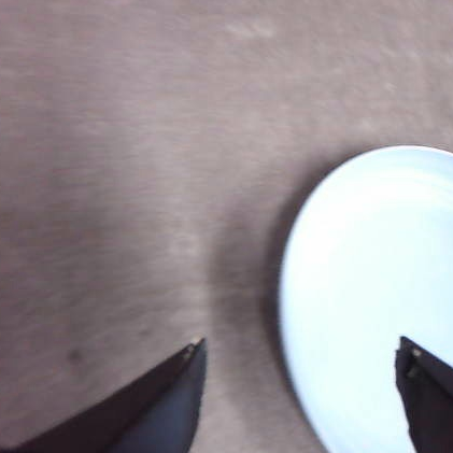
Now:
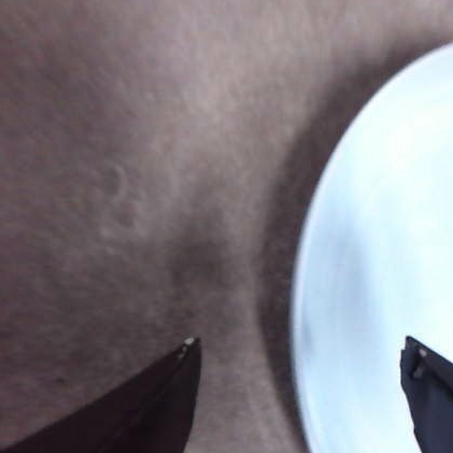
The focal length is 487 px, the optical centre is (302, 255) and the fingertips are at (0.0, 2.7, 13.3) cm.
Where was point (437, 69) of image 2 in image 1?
[374, 162]
